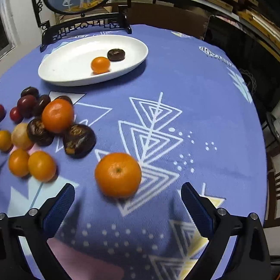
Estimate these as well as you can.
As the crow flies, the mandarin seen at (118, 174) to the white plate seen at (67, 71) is 26.7 cm.
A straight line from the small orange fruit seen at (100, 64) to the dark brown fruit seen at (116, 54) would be 6.5 cm long.
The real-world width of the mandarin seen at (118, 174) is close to 4.5 cm.
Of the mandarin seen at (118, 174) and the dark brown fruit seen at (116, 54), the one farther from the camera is the dark brown fruit.
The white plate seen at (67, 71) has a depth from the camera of 24.1 cm.
